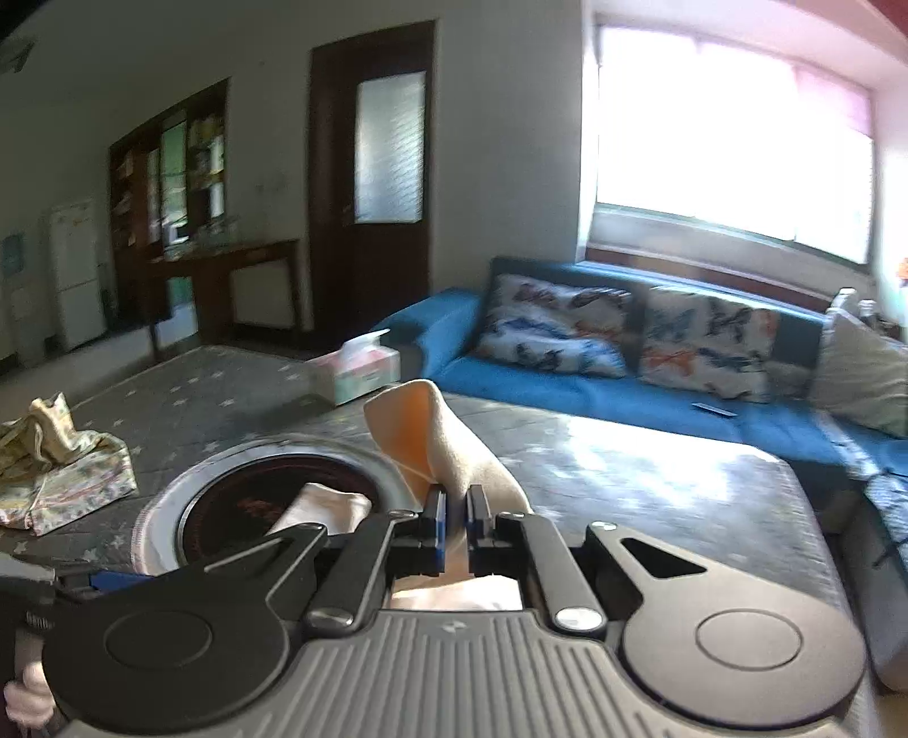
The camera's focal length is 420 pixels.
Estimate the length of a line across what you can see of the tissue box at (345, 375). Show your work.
True span ≈ 15.1 cm
Edges: (311, 387), (399, 357)
Span in the image = √((399 - 311)² + (387 - 357)²) = 93 px
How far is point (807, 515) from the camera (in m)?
0.375
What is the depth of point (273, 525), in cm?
39.0
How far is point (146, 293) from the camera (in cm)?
335.3
